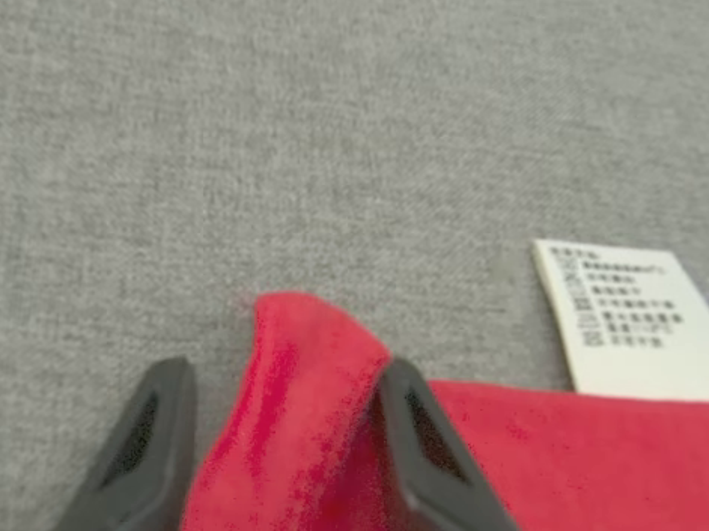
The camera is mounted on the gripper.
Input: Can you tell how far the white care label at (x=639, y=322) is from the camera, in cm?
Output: Around 12.4 centimetres.
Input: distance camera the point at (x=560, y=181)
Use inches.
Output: 5.7 inches from the camera.
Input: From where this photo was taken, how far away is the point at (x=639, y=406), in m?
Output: The point at (x=639, y=406) sits about 0.117 metres away.
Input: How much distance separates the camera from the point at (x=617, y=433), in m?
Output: 0.114 metres from the camera.
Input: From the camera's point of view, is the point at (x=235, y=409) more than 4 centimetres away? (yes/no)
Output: yes
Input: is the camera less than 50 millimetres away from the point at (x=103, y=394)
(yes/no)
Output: no
